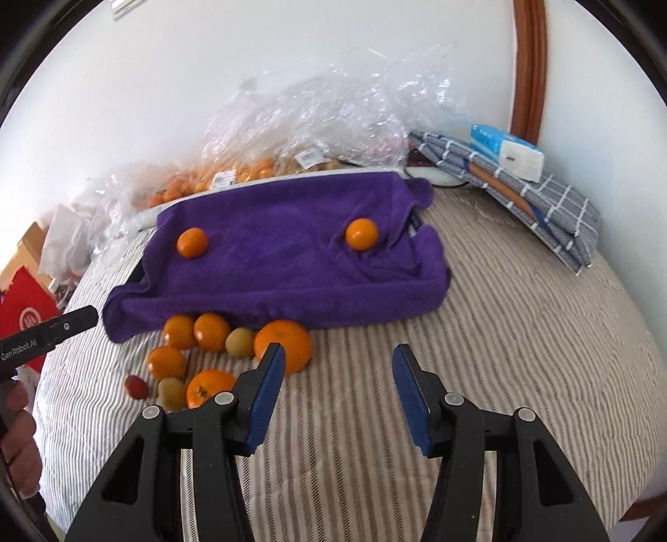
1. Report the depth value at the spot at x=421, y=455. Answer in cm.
13.3 centimetres
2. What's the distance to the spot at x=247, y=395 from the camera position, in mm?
76 millimetres
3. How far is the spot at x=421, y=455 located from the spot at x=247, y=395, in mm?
125 millimetres
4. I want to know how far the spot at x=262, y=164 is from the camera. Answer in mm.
396 millimetres
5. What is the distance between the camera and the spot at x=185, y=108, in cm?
35.6 centimetres
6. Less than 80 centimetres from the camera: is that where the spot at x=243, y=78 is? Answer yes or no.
yes
